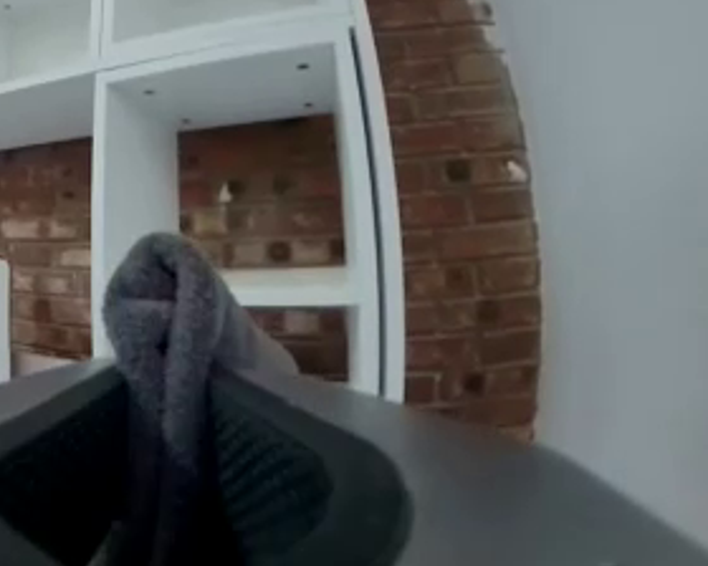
[request] So how far is the spot at (170, 344) from the dark grey cloth at pixel (178, 312)?
[reply] approx. 0.9 centimeters
[request] how far apart the spot at (491, 3) and the spot at (314, 213)
[reply] approx. 53.7 centimeters
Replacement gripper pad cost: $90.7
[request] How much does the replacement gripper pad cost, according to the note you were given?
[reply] The replacement gripper pad costs $90.7.
[request] what is distance between the spot at (484, 26) and the spot at (494, 352)
[reply] approx. 58.1 centimeters
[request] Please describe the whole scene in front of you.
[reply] A bunched, dark grey fabric item stands up at the lower left, next to dark parts that look like a gripper and a grey surface. Behind it is a white shelving unit with open compartments against a red-brown brick wall. A plain, pale wall fills the right side of the view.
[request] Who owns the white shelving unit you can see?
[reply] I can't tell who owns the shelving unit from a photo.
[request] Estimate the distance from the camera to the dark grey cloth at pixel (178, 312).
[reply] approx. 9.4 centimeters
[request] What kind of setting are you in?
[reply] Indoors, near a brick wall.
